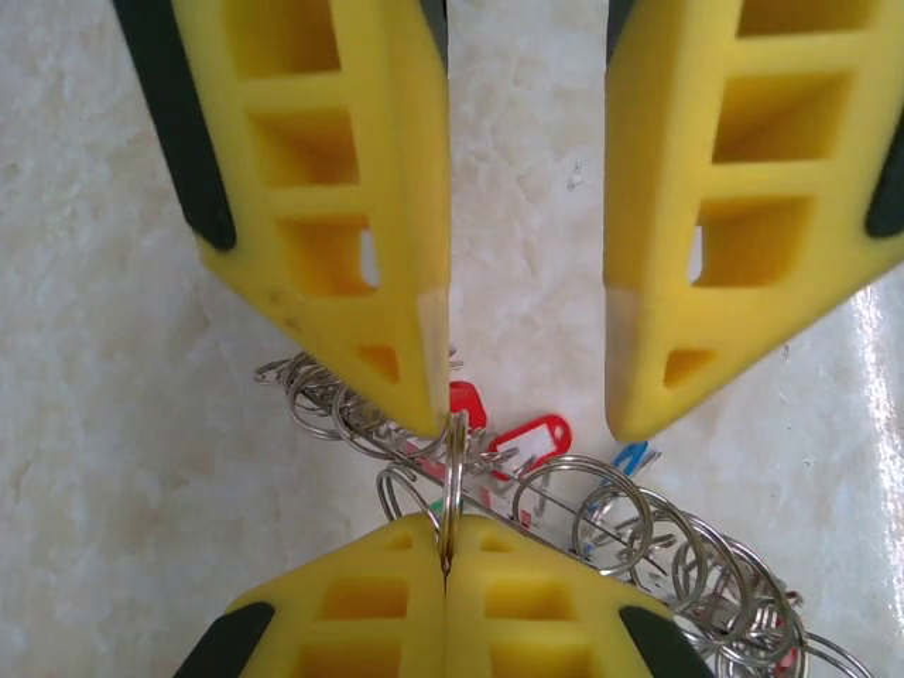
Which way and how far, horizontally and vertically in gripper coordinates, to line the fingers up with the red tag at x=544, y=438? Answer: Right: 4.9 centimeters / down: 9.2 centimeters.
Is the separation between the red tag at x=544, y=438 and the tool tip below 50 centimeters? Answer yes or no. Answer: Yes.
